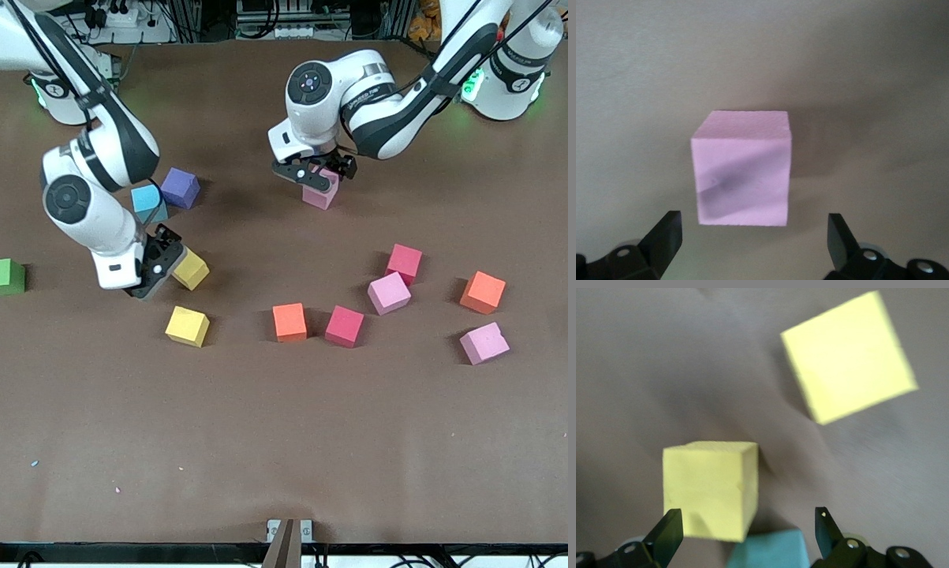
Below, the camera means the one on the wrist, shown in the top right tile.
width of the pink block at 744,167: 6cm
longest extent of the pink block at 744,167: 8cm
